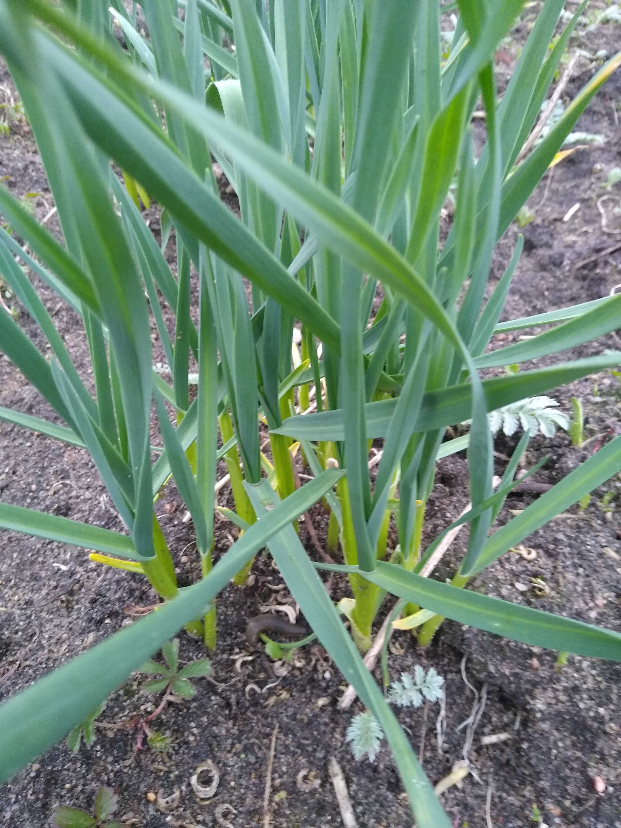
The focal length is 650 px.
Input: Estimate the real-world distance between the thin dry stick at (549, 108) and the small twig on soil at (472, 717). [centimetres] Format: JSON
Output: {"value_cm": 50}
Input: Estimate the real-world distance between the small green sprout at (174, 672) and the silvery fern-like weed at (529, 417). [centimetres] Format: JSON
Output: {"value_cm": 20}
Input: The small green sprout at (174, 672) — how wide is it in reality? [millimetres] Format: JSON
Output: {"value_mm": 30}
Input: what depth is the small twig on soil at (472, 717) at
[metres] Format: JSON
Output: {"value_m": 0.28}
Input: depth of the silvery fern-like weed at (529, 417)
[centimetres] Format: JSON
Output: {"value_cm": 32}
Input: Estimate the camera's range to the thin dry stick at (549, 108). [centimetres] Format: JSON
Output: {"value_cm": 55}
